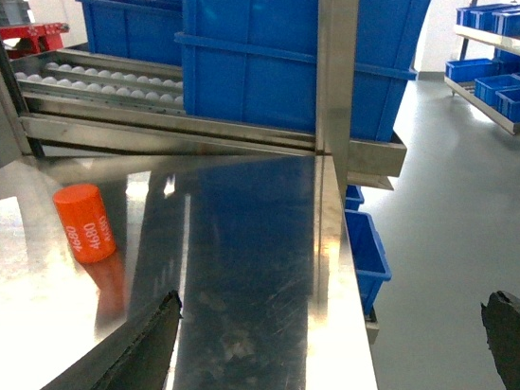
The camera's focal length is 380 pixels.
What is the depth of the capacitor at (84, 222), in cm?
44.5
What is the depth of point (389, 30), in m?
0.717
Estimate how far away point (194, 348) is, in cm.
34.3
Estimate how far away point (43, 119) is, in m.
0.729
